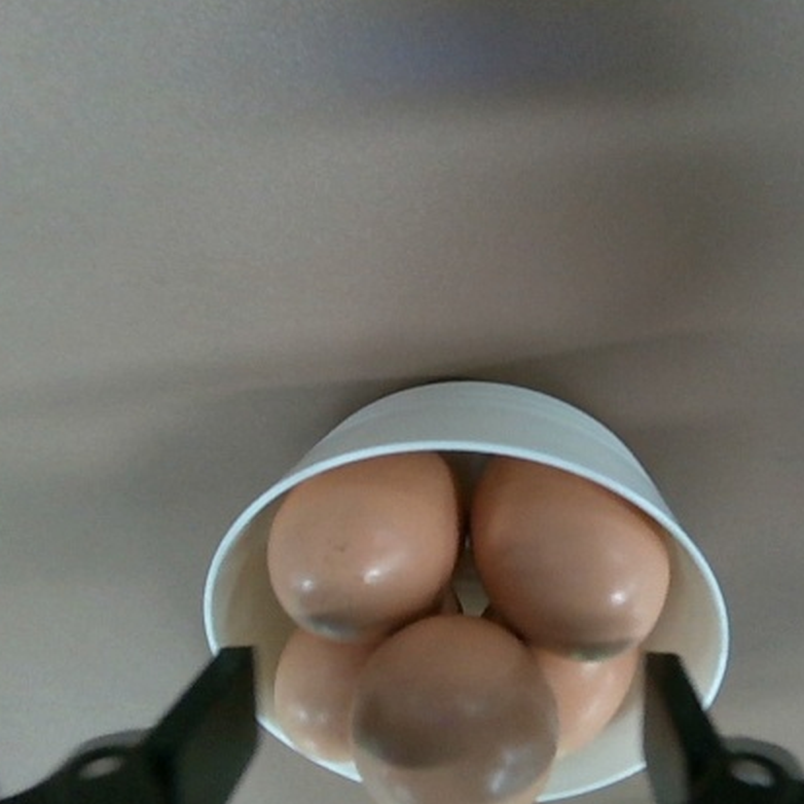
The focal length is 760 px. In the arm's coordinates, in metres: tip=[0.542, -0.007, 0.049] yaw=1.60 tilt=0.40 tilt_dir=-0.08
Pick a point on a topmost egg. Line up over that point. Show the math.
Topmost egg: pixel (456, 721)
Going straight down, the gripper lands at: (455, 676)
Error right in the picture ≈ 0.002 m
Error up in the picture ≈ 0.008 m (measured parallel to the ground, though from here the point appears below the landing spot)
Picture right, in the arm's axes = (cos(yaw), sin(yaw)) = (cos(1.60), sin(1.60)) = (-0.029, 1.000)
Picture up, in the arm's axes = (-sin(yaw), cos(yaw)) = (-1.000, -0.029)
Move = error right × picture right + error up × picture up = 0.002 × (-0.029, 1.000) + 0.008 × (-1.000, -0.029) = (-0.008, 0.002) m
New position = tip + move = (0.542, -0.007) + (-0.008, 0.002) = (0.534, -0.005) m
Length of the move = √((-0.008)² + 0.002²) = 0.008 m
Already lined up (within 0.02 m)? 0.008 < 0.02, so yes
